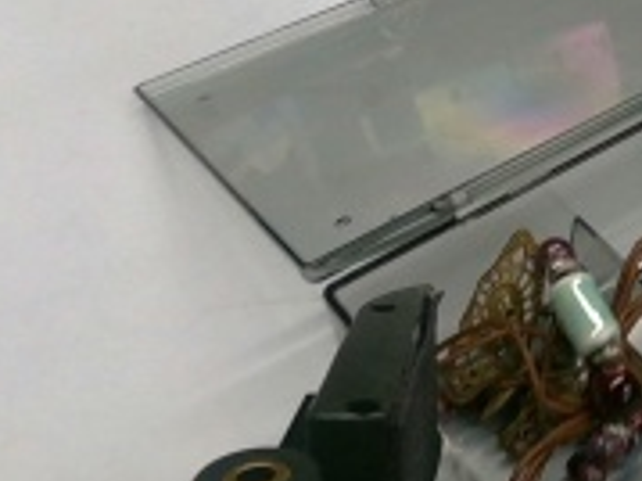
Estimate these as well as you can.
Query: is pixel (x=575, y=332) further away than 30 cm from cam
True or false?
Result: False
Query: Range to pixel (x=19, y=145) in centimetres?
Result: 24.7 cm
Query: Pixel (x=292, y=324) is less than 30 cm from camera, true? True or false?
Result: True
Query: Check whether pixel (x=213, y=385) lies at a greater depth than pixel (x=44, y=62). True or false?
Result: False
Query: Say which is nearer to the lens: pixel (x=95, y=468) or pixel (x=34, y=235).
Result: Pixel (x=95, y=468)
